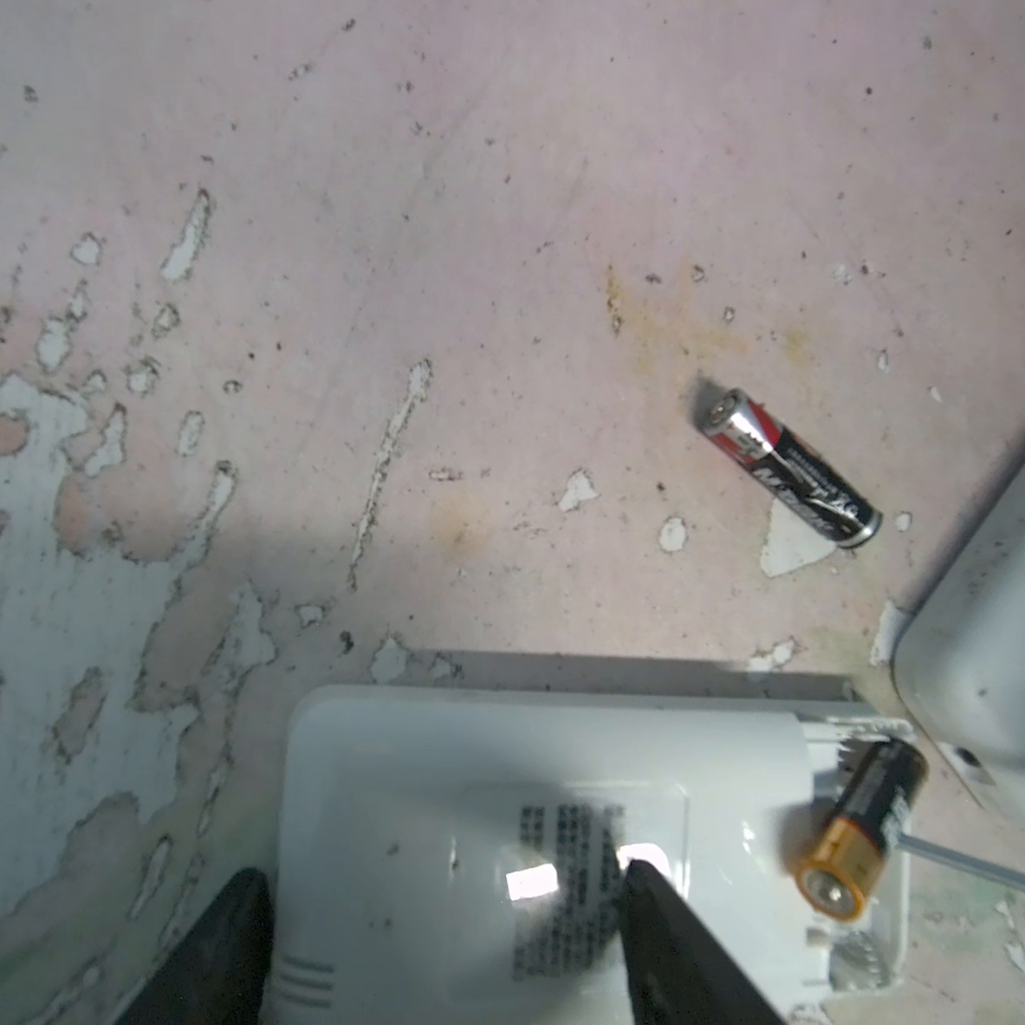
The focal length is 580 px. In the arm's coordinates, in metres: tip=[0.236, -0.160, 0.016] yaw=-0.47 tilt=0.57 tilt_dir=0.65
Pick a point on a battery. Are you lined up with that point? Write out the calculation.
Battery: at (741, 427)
Spot straight below the gripper: (433, 891)
Gap right in the picture ≈ 0.066 m
Gap up in the picture ≈ 0.075 m
Picture right, in the arm's axes = (cos(yaw), sin(yaw)) = (cos(-0.47), sin(-0.47)) = (0.892, -0.453)
Picture up, in the arm's axes = (-sin(yaw), cos(yaw)) = (0.453, 0.892)
Move = gap right * picture right + gap up * picture up = 0.066 * (0.892, -0.453) + 0.075 * (0.453, 0.892) = (0.093, 0.037) m
Goal = tip + move = (0.236, -0.160) + (0.093, 0.037) = (0.329, -0.123) m
Distance to move = sqrt(0.093^2 + 0.037^2) = 0.100 m
Lined up (within 0.02 m)? 0.100 >= 0.02, so no
